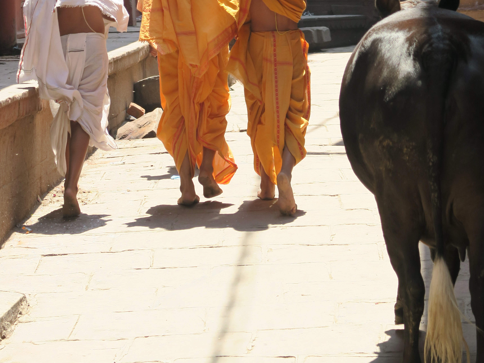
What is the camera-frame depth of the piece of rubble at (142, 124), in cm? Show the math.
Edge pixels: (115, 139), (160, 118)
Physical span across the line of sight ≈ 40.6 cm
Span in the image = √((160 − 115)² + (139 − 118)²) = 50 px
Focal length ≈ 1810 px
Depth = focal length × physical span ÷ span in the image = 1810 × 40.6 ÷ 50 = 1469.7 cm
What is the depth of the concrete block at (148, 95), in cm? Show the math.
Edge pixels: (147, 77), (147, 112)
Physical span across the line of sight ≈ 32.0 cm
Span in the image = 112 − 77 = 35 px
Depth = focal length × physical span ÷ span in the image = 1810 × 32.0 ÷ 35 = 1654.9 cm
